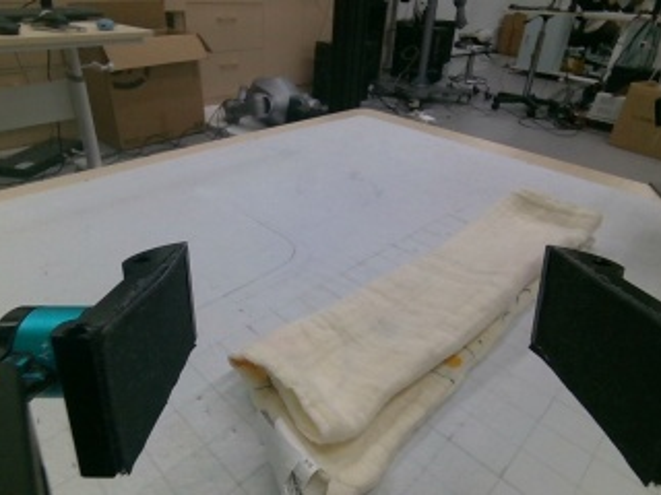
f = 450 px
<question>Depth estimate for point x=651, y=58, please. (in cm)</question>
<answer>307 cm</answer>
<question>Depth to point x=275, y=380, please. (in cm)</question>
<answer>19 cm</answer>
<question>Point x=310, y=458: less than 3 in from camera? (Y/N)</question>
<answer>N</answer>
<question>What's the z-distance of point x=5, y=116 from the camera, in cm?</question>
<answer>157 cm</answer>
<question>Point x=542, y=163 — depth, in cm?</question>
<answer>56 cm</answer>
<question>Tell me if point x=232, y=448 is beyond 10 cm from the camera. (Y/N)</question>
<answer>Y</answer>
